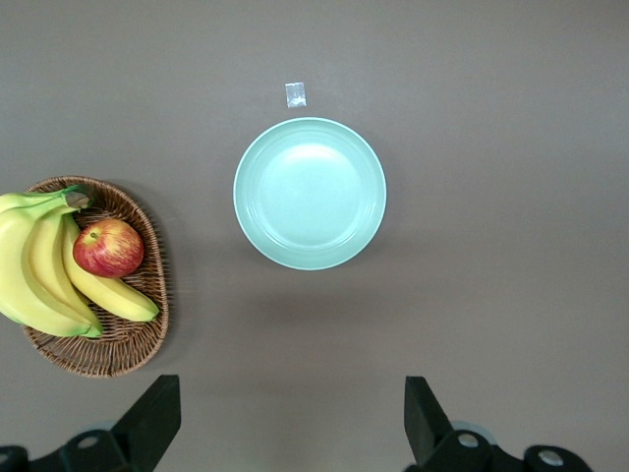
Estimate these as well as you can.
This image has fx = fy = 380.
What distance is there between point 335,27 and point 111,114? I need it in m. Tell me briefly.
The distance is about 0.311 meters.

Can you tell how far point 111,114 is from the camera? I need it in m. Tell me briefly.
0.494 meters from the camera.

For this image, determine the depth of point 397,106. I need it in m. Tell me briefly.
I'd estimate 0.496 meters.

Tell me the distance from the viewpoint to point 335,27. I need it in m. Tell me briefly.
About 0.477 meters from the camera.

Point 576,257 closer than 1 meter to the lens?
yes

If you stretched a string from point 110,294 straight to point 576,257, how long would it be? I need it in m. Tell me briefly.
About 0.639 meters.

